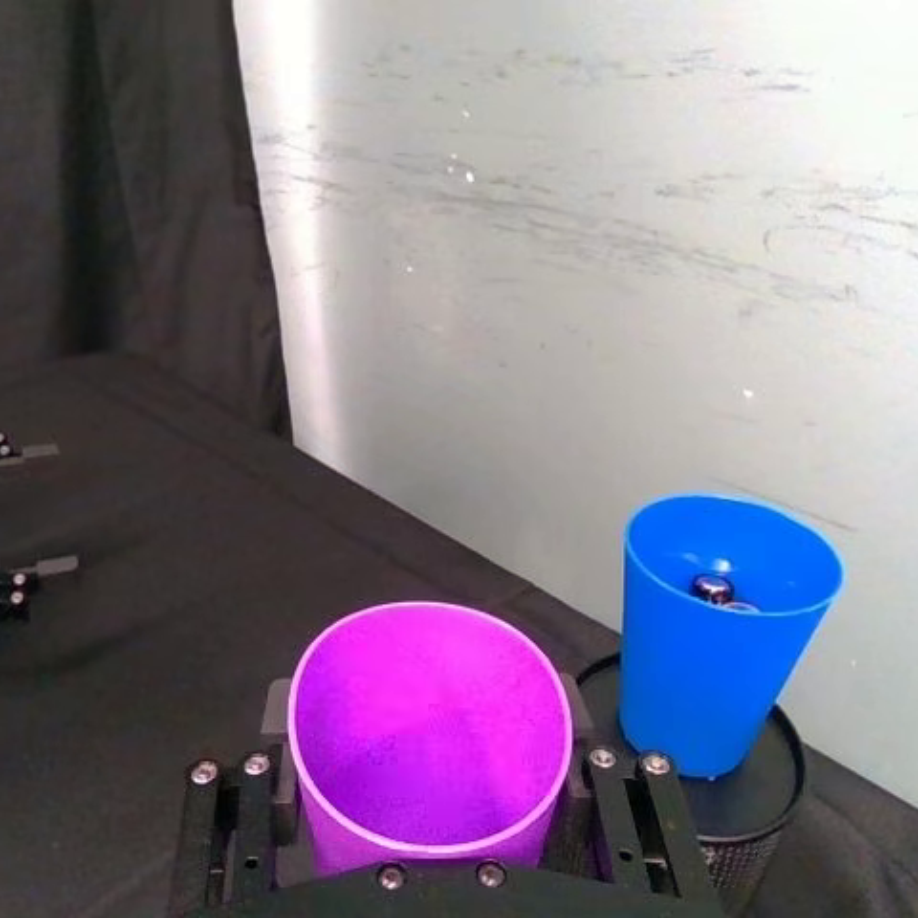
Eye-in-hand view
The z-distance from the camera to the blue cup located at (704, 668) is 22.4 cm.
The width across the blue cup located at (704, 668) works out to 5.4 cm.
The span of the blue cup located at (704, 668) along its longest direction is 9.4 cm.
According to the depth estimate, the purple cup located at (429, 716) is 17.3 cm from the camera.
